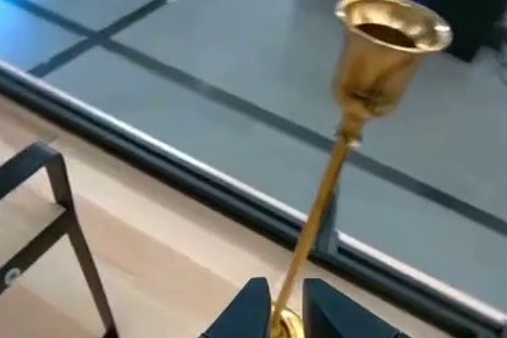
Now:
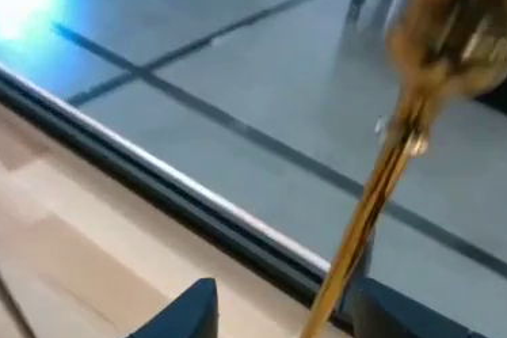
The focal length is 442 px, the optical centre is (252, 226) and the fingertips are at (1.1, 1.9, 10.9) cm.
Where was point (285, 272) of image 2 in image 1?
[270, 223]
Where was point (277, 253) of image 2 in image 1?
[261, 208]
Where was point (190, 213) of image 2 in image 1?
[188, 182]
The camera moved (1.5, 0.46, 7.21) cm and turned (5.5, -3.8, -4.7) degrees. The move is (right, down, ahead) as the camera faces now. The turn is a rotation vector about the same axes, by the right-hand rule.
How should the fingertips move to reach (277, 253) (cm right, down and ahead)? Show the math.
Match in image 1: (261, 208)
Lens distortion: small
Without the rotation = (261, 208) rotated by (-5.5, 3.8, 4.7) degrees = (290, 252)
Disparity in x = 290 - 277 = 13 px
Pixels from centre = 290 - 252 = 38 px
Depth = (focal length × move right - pixels from centre × move ahead) / disparity = (442 × 1.5 - 38 × 7.21) / 13 = (663 - 273.98) / 13 = 389.02 / 13 = 29.9 cm
Right of the camera = (x - centre x) × depth / focal length = (277 - 252) × 29.9 / 442 = 1.7 cm
Down from the camera = (y - centre y) × depth / focal length = (253 - 226) × 29.9 / 442 = 1.8 cm
Offset = (right, down, depth) - fingertips = (1.7, 1.8, 29.9) - (1.1, 1.9, 10.9) = (0.6, -0.1, 19.0) cm
Is that point where the fingertips would close? no
